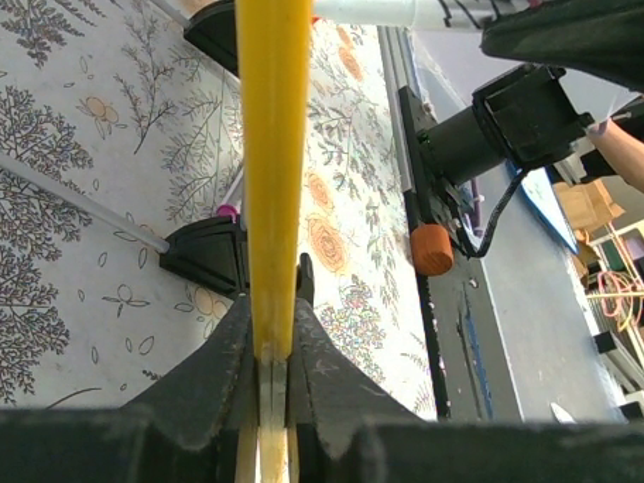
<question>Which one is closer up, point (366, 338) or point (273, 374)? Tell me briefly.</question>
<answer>Point (273, 374), it seems.</answer>
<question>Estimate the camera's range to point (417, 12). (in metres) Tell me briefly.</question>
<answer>0.167 meters or so.</answer>
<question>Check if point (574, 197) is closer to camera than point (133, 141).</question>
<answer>No.</answer>
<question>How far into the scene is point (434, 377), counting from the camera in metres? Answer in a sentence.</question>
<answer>That's 0.411 meters.</answer>
